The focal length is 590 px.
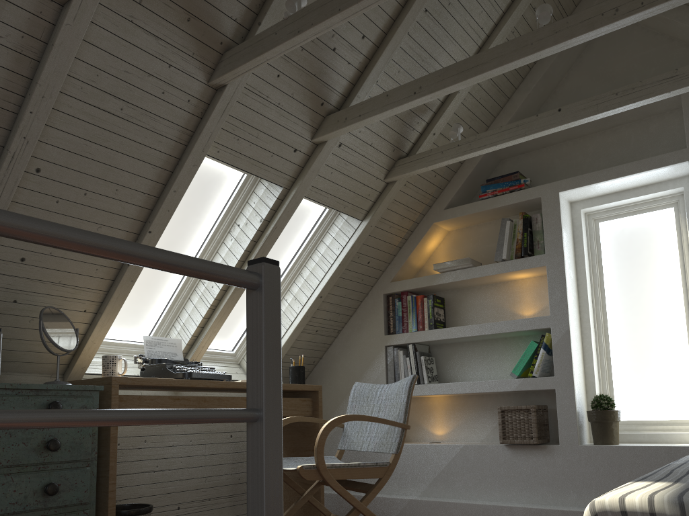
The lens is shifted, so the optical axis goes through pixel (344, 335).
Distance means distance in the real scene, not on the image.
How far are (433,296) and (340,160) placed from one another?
108 centimetres

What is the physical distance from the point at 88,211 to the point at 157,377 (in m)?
0.82

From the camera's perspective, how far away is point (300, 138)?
105 inches

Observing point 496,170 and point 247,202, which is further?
point 496,170

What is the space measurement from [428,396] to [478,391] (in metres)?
0.40

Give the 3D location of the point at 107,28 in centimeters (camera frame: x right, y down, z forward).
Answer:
(-76, -98, 190)

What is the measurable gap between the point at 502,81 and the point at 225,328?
212 centimetres

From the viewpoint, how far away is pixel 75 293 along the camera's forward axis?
8.19ft

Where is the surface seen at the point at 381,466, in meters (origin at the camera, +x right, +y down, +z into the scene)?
(0.15, 0.52, 2.32)

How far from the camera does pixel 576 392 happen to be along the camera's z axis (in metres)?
3.01

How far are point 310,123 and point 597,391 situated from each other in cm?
200

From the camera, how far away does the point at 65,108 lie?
6.52ft

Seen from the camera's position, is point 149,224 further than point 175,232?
No

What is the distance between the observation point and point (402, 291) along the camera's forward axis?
3688 mm

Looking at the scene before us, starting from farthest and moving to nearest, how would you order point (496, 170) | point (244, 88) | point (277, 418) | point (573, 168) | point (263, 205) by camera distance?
point (496, 170)
point (573, 168)
point (263, 205)
point (244, 88)
point (277, 418)

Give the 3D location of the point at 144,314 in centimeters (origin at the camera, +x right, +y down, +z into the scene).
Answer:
(-107, -11, 315)

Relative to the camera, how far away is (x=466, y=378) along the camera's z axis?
3.57 metres

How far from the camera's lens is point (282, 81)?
2.41 m

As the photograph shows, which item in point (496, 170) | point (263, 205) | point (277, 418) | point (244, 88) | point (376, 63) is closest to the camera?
point (277, 418)

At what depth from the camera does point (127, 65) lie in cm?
201

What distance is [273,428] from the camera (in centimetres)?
73

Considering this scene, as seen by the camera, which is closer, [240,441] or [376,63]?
[376,63]

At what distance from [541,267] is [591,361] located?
1.86 feet
